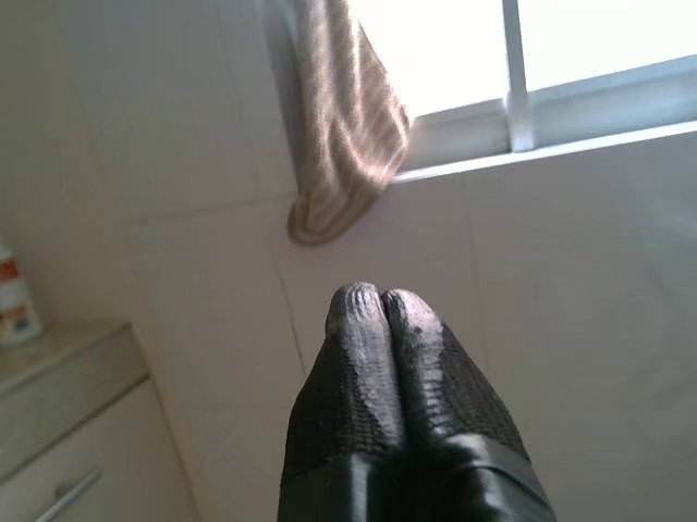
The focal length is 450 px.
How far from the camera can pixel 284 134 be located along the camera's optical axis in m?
0.416

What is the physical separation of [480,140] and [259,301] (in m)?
0.289

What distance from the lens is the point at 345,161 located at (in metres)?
0.387

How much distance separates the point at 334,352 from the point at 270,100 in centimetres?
38.5

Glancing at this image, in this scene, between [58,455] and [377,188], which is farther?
[58,455]

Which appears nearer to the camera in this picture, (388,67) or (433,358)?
(433,358)

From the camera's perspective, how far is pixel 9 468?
1.328 feet

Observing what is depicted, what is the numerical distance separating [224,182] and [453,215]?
232mm

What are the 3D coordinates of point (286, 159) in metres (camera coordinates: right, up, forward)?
(-0.062, 0.096, 0.422)

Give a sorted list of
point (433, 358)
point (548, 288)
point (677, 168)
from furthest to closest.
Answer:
point (548, 288), point (677, 168), point (433, 358)

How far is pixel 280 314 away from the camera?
0.479 meters

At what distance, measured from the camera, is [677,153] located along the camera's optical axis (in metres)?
0.337

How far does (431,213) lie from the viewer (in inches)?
15.71

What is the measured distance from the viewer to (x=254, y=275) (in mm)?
475

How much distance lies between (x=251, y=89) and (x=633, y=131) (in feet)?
1.186

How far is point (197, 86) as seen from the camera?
0.430 metres

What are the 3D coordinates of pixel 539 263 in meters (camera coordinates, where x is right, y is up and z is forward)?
(0.166, -0.004, 0.388)
